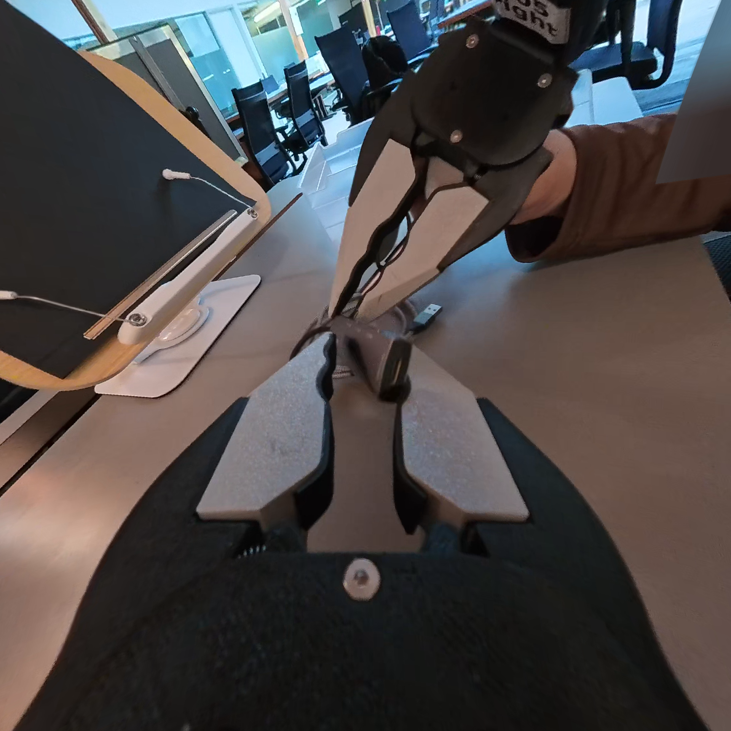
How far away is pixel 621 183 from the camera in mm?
220

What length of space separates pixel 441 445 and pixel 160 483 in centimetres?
6.6

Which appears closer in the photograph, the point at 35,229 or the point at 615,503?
the point at 615,503

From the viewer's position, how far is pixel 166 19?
4.985 meters

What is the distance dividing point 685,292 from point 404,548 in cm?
24.8

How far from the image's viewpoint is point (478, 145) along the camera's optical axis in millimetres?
151

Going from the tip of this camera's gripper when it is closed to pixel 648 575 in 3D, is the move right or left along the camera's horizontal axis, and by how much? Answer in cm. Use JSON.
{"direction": "right", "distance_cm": 11.8}

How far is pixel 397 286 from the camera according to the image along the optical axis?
0.172 meters

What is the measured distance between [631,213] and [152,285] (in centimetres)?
40.2

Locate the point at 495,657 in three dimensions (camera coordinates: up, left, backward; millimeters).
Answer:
(-40, -18, -42)

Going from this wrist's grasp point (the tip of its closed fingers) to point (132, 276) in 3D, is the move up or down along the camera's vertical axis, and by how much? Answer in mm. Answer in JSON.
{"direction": "up", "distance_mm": 66}

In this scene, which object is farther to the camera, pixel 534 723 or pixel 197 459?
pixel 197 459

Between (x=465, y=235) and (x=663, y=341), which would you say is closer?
(x=465, y=235)

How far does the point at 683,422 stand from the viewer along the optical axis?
0.158 metres

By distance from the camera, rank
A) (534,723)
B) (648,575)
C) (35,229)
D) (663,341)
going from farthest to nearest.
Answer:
1. (35,229)
2. (663,341)
3. (648,575)
4. (534,723)

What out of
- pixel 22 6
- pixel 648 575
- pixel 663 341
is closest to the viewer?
pixel 648 575

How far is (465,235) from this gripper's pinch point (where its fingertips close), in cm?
7.5

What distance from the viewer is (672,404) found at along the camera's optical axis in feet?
0.542

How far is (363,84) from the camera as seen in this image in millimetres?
1882

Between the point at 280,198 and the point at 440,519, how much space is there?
82.5 centimetres

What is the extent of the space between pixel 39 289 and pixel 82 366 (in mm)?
67

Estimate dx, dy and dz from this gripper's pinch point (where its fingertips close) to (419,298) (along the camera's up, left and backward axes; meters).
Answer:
(0.051, -0.054, -0.148)

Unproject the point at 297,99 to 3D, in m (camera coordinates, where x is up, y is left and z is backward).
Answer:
(2.730, 0.699, -3.153)

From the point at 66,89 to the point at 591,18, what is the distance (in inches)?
17.48

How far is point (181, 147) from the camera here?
0.359 m

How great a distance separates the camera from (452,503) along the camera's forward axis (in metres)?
0.065

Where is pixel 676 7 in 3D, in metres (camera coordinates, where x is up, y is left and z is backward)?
(1.473, -1.279, -1.262)
